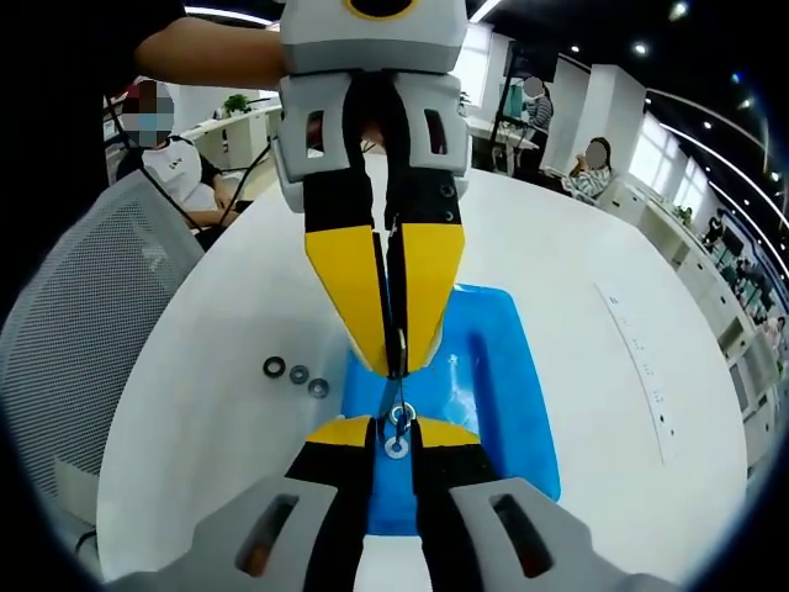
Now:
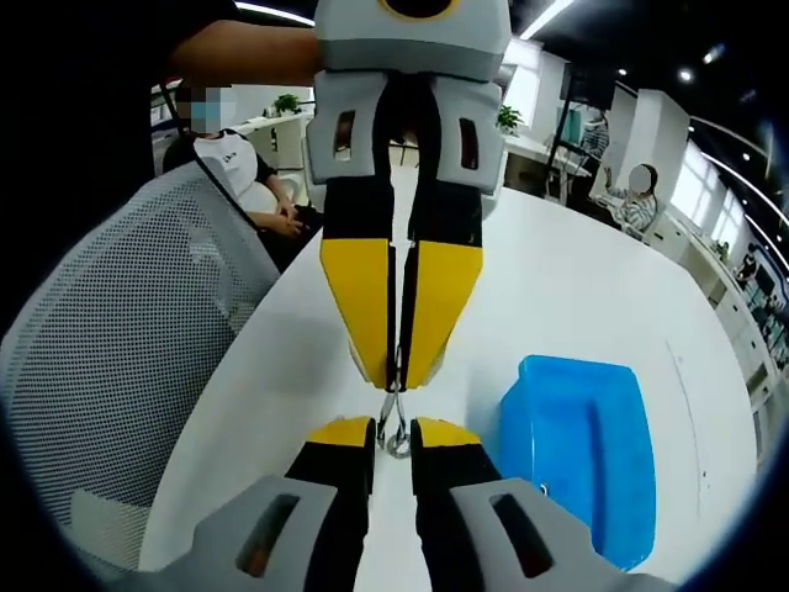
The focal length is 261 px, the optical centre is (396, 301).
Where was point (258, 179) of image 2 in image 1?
[203, 180]
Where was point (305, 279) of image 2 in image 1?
[222, 254]
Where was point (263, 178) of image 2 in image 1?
[208, 179]
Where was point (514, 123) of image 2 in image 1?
[461, 104]
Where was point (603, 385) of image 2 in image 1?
[477, 313]
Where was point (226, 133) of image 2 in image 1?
[172, 140]
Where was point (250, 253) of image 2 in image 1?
[181, 239]
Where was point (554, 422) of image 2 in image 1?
hidden
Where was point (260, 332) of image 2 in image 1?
[186, 297]
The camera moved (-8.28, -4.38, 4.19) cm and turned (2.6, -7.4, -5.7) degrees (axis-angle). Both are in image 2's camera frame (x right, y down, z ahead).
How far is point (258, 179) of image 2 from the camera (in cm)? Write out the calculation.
In image 1: (203, 180)
Lens distortion: too large to triangulate
Estimated depth ≈ 77.3 cm
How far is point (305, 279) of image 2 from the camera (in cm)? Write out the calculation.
In image 1: (222, 254)
Lens distortion: too large to triangulate
Estimated depth ≈ 26.9 cm
